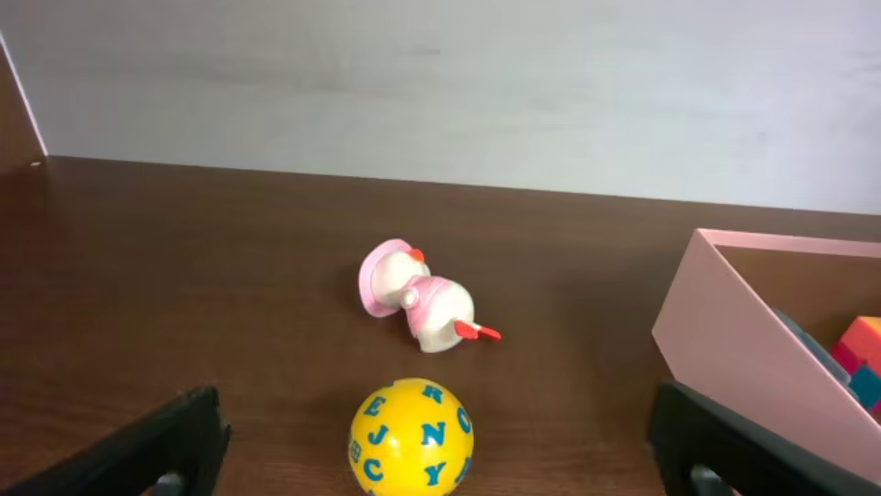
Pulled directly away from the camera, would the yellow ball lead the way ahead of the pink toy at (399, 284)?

no

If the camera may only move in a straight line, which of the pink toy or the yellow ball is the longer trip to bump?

the pink toy

